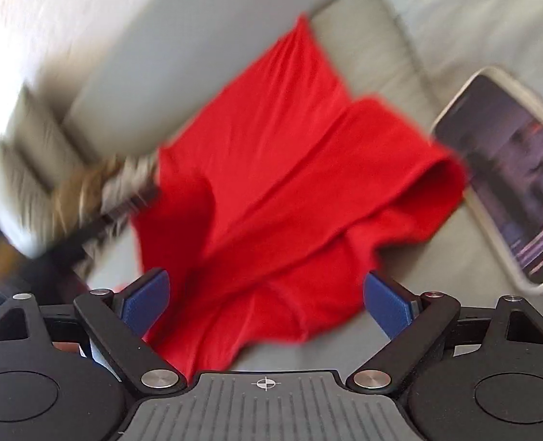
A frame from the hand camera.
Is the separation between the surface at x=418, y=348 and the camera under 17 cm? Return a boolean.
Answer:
true
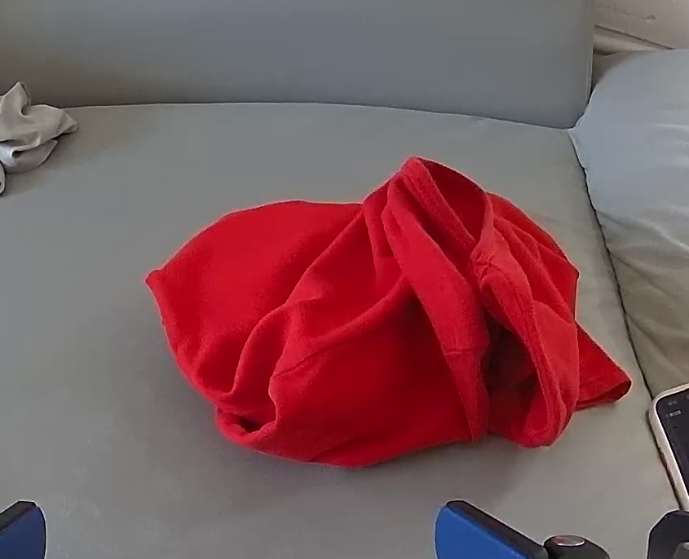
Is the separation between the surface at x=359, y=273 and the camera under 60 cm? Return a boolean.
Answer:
true
